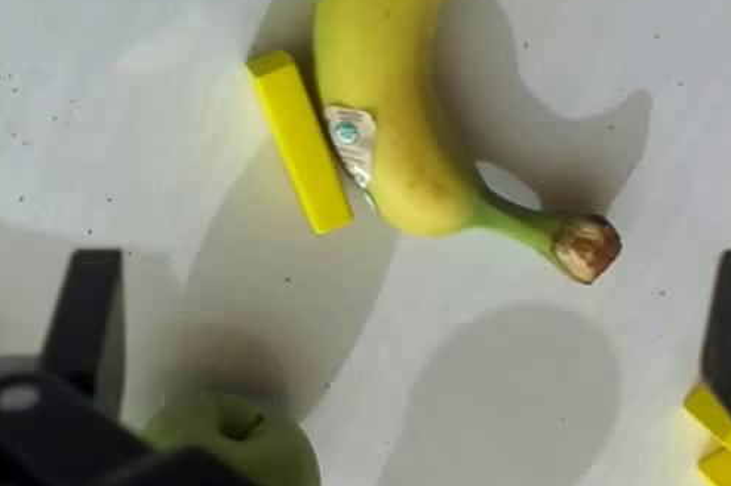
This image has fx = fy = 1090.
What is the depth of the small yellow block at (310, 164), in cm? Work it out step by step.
Actual size ≈ 6.5 cm
Endpoints: (266, 55), (336, 227)
Apparent size = sqrt((336 - 266)^2 + (227 - 55)^2) = 186 px
Distance = focal length * actual size / apparent size = 1090 * 6.5 / 186 = 38.1 cm
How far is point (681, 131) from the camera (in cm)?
41.1
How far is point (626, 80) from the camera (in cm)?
40.3
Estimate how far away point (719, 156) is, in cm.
41.5
